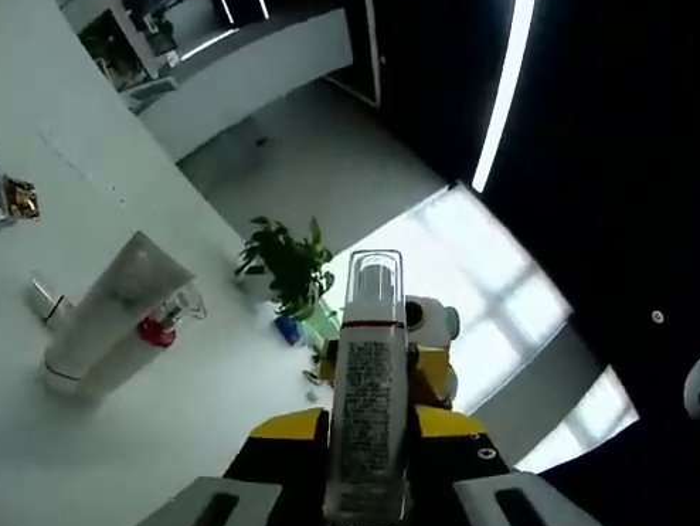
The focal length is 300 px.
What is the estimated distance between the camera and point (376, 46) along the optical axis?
247.0 centimetres

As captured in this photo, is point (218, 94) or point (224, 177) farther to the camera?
point (224, 177)

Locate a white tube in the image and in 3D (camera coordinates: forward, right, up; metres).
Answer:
(112,318), at (0.155, -0.163, -0.036)

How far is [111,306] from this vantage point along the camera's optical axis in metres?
0.15

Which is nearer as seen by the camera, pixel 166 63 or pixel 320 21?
pixel 320 21

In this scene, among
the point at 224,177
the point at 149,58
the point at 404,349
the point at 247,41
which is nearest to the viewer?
the point at 404,349

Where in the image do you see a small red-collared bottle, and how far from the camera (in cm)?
[157,333], 19.4 cm

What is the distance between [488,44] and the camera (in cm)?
173.5

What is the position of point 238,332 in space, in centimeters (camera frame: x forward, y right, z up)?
(73.3, -29.2, -18.0)

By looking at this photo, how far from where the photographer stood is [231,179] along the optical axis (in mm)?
3139

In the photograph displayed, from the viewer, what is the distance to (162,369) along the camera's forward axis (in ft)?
1.11

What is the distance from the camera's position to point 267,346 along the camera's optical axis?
0.88m

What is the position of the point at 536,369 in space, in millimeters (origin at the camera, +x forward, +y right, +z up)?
(2084, 1591, -901)

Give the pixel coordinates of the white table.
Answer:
(13, 428)

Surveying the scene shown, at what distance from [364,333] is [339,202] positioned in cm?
287.1

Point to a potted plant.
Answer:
(285, 268)

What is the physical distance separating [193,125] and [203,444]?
9.925 ft

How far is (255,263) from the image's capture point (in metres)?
0.99

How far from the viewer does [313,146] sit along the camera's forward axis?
3.22 meters

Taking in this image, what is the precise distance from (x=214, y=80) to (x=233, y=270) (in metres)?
2.27

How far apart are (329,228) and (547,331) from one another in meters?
2.26

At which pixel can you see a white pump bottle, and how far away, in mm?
[367, 407], 100 mm
